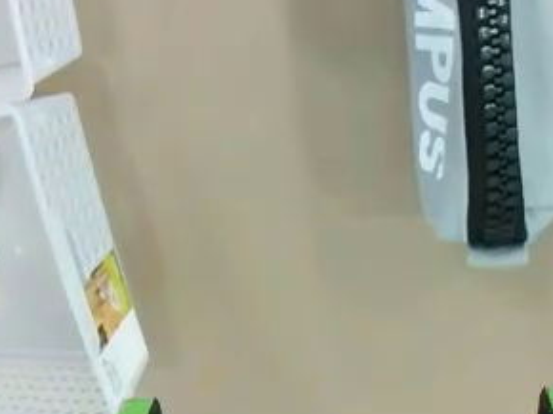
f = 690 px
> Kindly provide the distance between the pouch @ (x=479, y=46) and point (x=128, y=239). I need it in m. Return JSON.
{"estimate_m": 0.269}
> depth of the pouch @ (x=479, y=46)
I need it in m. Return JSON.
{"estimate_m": 0.257}
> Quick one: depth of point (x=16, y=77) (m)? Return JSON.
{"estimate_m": 0.374}
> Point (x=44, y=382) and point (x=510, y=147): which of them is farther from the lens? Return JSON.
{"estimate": "point (x=44, y=382)"}
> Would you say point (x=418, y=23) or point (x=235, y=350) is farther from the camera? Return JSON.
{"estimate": "point (x=235, y=350)"}
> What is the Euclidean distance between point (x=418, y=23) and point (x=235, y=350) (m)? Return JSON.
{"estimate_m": 0.246}
